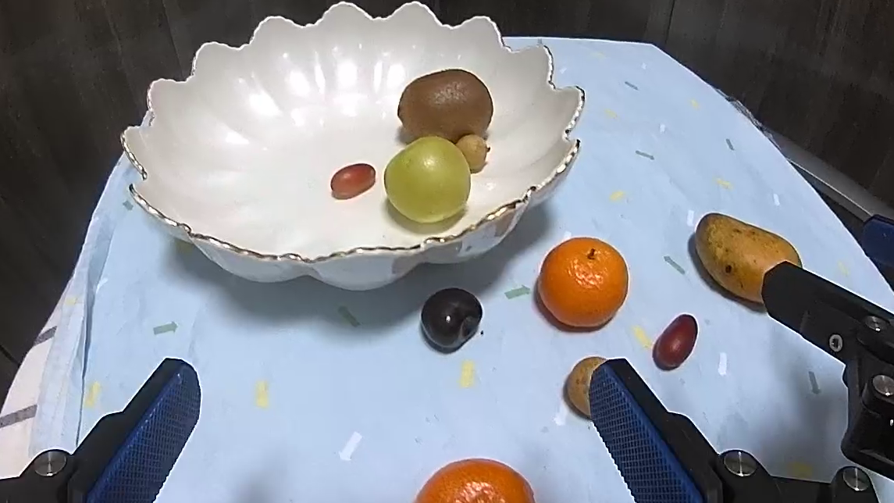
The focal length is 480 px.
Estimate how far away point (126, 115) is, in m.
0.484
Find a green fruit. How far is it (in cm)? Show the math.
Location: (425, 178)
Endpoints: (384, 186), (470, 175)
Apparent size = √((470 − 384)² + (186 − 175)²) = 87 px
Real size ≈ 4.8 cm
Depth = focal length × real size / apparent size = 480 × 4.8 / 87 = 26.5 cm
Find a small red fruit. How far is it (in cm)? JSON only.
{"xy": [354, 180], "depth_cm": 29.4}
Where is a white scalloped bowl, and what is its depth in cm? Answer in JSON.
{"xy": [260, 118], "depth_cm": 35.8}
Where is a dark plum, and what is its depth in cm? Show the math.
Location: (451, 319)
Endpoints: (426, 342), (473, 294)
Apparent size = √((473 − 426)² + (342 − 294)²) = 67 px
Real size ≈ 3.2 cm
Depth = focal length × real size / apparent size = 480 × 3.2 / 67 = 22.9 cm
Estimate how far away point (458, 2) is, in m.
0.706
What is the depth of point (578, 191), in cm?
30.5
